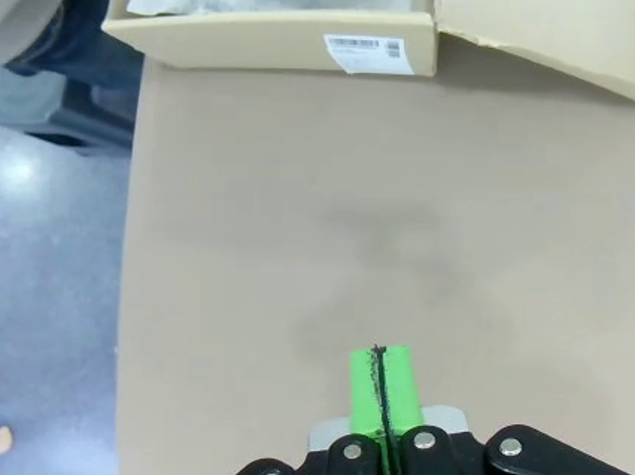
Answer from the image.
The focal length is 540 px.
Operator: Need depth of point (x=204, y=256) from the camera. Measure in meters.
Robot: About 0.43 m from the camera.
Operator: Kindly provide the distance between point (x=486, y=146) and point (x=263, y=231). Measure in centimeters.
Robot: ~18 cm
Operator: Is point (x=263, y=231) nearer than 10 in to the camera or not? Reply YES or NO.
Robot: NO
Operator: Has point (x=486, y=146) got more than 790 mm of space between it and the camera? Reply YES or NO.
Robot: NO
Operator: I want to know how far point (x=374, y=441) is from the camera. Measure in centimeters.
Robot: Roughly 11 cm.
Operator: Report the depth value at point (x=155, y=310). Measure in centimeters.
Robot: About 44 cm.
